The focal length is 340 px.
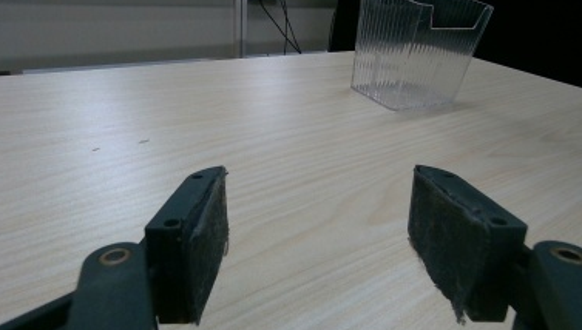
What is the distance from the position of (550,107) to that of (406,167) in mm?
291

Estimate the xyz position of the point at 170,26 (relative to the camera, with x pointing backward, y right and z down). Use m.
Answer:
(-1.419, -0.510, -0.586)

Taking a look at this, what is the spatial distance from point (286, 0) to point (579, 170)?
1589 mm

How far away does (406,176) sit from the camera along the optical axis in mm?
248

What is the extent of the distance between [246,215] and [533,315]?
0.498ft

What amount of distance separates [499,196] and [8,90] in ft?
1.42

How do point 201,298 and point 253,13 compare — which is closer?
point 201,298

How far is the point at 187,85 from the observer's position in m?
0.37

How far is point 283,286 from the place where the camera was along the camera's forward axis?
6.13 inches

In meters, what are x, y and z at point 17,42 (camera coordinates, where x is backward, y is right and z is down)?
(-1.177, -0.961, -0.432)

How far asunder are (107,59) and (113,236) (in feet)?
4.69

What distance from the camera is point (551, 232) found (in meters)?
0.21

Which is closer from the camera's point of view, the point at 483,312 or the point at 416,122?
the point at 483,312

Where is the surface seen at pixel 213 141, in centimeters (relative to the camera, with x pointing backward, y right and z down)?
(-26.7, -6.1, -1.9)

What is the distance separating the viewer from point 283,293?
152 millimetres

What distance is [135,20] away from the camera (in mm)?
1336

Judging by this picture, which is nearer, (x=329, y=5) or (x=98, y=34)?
(x=98, y=34)

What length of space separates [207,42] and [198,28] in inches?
2.97

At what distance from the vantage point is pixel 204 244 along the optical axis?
79 millimetres

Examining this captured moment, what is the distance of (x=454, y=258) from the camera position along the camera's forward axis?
7.9 centimetres

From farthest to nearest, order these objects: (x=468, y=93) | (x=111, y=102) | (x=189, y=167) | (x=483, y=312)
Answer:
(x=468, y=93) > (x=111, y=102) > (x=189, y=167) > (x=483, y=312)

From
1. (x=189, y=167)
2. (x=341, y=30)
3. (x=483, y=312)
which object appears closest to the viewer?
(x=483, y=312)

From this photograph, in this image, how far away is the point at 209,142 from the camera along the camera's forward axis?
0.869ft
